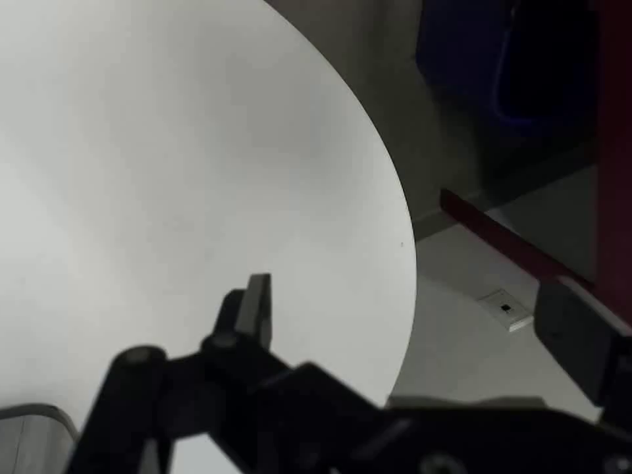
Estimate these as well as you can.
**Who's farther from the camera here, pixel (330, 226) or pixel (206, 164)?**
Pixel (330, 226).

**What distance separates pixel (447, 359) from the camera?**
1066 millimetres.

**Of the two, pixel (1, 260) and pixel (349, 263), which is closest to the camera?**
Pixel (1, 260).

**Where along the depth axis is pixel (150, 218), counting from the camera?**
465 millimetres.

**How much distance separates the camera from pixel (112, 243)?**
463 millimetres.

